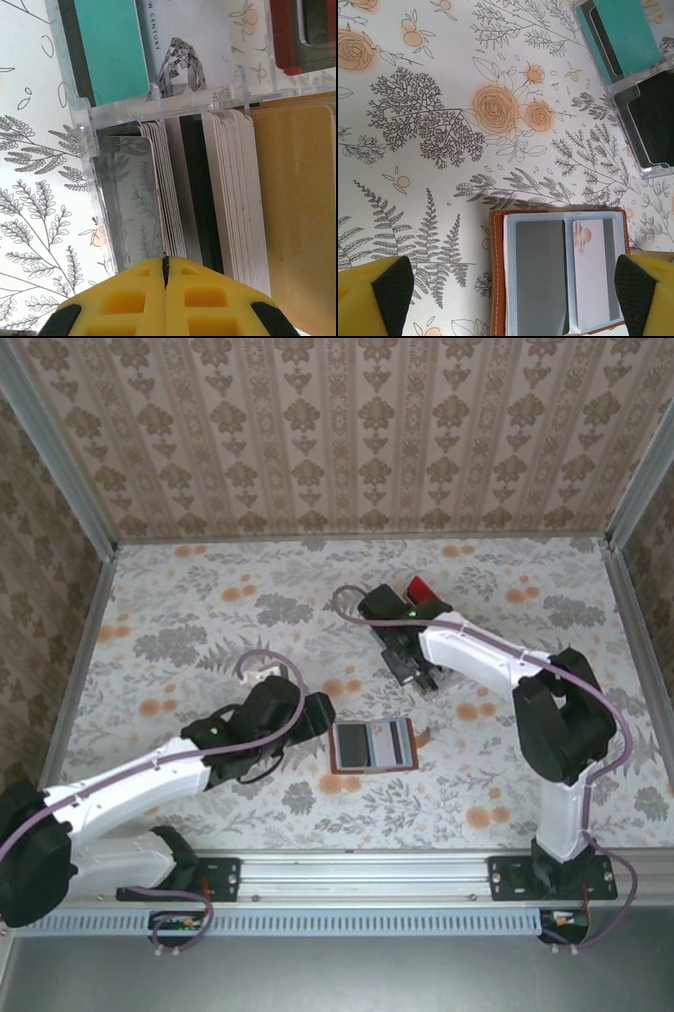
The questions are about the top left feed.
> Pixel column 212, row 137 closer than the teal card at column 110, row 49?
Yes
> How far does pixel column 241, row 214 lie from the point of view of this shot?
99 mm
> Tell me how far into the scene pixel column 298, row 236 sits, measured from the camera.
94 mm
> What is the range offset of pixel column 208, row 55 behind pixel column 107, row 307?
33 mm
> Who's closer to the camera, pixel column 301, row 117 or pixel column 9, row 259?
Pixel column 301, row 117
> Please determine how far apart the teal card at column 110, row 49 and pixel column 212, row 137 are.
60 mm
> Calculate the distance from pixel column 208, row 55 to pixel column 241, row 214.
59 mm
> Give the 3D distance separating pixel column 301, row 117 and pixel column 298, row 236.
40 mm
